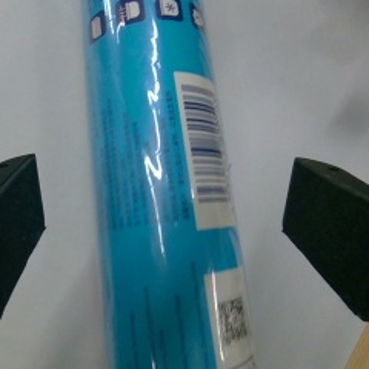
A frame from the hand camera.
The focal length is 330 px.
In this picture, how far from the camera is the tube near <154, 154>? About 12 cm.
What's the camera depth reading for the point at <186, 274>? About 11 cm.
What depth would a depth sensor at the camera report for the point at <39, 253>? About 16 cm.
